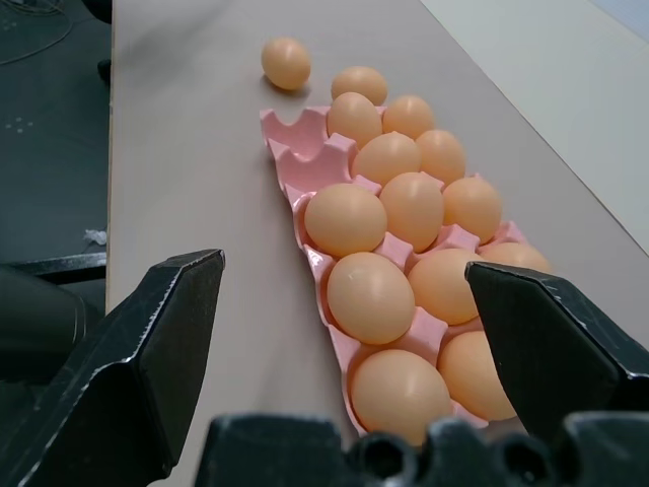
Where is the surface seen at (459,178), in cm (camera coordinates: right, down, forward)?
(9.8, -4.5, 27.8)

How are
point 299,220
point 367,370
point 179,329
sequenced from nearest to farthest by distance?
point 179,329
point 367,370
point 299,220

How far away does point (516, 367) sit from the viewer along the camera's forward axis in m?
0.08

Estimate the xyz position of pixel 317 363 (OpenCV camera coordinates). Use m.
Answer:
(0.000, 0.064, 0.210)

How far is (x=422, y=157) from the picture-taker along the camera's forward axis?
0.896 ft

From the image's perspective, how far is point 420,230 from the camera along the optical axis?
0.755ft

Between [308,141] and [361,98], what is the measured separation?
5.0 cm

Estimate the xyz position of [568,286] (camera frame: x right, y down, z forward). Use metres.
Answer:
(0.046, 0.008, 0.073)

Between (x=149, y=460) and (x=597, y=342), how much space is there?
7.4cm

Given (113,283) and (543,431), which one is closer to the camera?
(543,431)

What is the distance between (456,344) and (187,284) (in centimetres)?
15.3

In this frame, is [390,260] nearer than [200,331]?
No

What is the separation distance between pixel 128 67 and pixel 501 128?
348mm

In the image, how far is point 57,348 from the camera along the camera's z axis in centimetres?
37.3

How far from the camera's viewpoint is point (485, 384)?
0.585 ft

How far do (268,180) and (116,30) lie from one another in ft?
0.81

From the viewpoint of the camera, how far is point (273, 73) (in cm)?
33.9

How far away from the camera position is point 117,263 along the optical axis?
22.6 cm

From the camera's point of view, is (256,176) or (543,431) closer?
(543,431)

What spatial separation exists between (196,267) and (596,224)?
0.34 m

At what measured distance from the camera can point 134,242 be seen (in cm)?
23.7

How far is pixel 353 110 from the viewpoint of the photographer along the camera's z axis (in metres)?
0.29

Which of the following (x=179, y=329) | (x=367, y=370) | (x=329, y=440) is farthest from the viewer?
(x=367, y=370)
